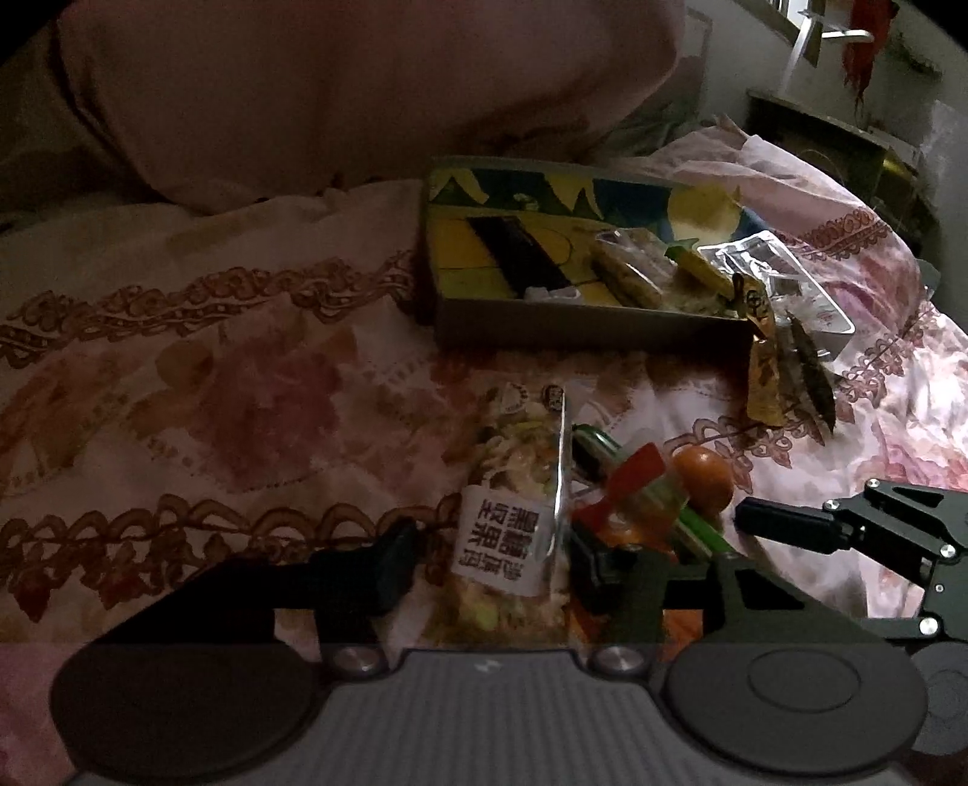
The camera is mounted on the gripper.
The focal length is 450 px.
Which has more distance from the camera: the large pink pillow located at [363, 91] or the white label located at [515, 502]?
large pink pillow
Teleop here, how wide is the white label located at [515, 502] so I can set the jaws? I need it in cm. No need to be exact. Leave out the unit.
3
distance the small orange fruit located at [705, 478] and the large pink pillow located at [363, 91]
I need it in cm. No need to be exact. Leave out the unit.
56
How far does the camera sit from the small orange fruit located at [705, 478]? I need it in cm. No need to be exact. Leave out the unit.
18
